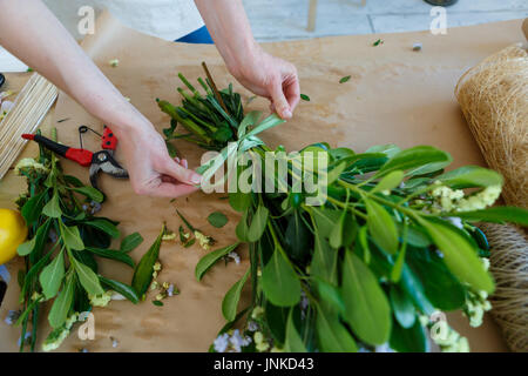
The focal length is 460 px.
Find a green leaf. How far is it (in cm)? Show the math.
Location: (365, 302)
Edge pixels: (347, 252), (378, 343)
Size in pixels = sqrt((378 - 347)^2 + (343 - 252)^2) = 96 px
True size ≈ 10.4 cm
Distance from the camera = focal length * true size / size in pixels = 460 * 10.4 / 96 = 49.8 cm
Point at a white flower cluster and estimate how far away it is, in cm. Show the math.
Location: (461, 201)
Edge pixels: (435, 200), (499, 195)
Size in pixels = sqrt((499 - 435)^2 + (200 - 195)^2) = 64 px
True size ≈ 7.5 cm
Distance from the camera = focal length * true size / size in pixels = 460 * 7.5 / 64 = 53.9 cm
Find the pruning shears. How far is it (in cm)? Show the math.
Location: (87, 155)
Edge pixels: (22, 134), (127, 172)
Size in pixels = sqrt((127 - 22)^2 + (172 - 134)^2) = 112 px
True size ≈ 20.6 cm
Distance from the camera = focal length * true size / size in pixels = 460 * 20.6 / 112 = 84.6 cm
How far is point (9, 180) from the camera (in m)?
0.861
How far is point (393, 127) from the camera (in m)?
0.871
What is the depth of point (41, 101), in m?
0.925
